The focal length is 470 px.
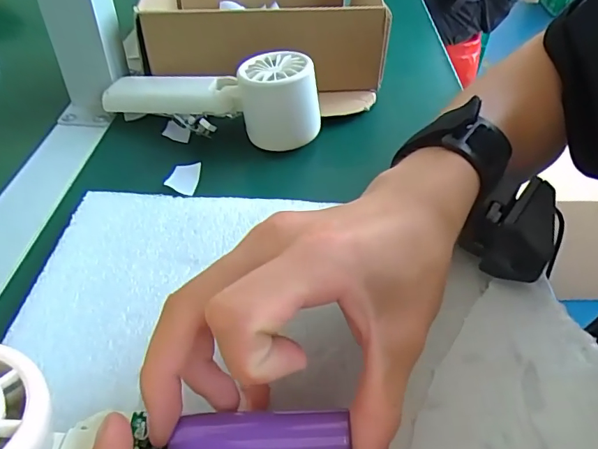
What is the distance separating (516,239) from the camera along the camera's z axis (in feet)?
0.761

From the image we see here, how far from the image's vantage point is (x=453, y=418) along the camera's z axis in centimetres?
19.8

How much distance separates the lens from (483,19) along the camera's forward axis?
48.39 inches

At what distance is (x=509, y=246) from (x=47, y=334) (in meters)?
0.227

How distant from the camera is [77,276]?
250 millimetres

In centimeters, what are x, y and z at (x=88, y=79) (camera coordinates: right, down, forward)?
(-17.1, -11.7, 38.4)

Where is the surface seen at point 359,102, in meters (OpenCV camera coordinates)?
(0.051, -0.103, 0.398)

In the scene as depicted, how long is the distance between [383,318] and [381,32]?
11.32 inches

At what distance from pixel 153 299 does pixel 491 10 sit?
1.279 meters

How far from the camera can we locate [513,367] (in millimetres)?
215

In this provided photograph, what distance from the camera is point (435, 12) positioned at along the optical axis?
118.3 centimetres

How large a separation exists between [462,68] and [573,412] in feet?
4.230

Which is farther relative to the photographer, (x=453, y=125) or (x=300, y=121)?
(x=300, y=121)

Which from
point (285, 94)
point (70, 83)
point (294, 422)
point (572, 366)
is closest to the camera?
point (294, 422)

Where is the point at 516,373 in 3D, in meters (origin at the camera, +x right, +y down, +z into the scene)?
(0.098, 0.067, 0.212)

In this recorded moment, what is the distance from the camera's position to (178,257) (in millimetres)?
263

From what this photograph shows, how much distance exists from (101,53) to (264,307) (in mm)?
313

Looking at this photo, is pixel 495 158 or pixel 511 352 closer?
pixel 511 352

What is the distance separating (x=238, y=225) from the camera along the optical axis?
277 mm

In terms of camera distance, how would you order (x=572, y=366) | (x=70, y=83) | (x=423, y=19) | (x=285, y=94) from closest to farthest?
(x=572, y=366) < (x=285, y=94) < (x=70, y=83) < (x=423, y=19)

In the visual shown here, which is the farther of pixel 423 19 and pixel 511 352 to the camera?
pixel 423 19

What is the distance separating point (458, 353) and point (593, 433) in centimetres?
6.0

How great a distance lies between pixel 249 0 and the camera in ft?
1.922
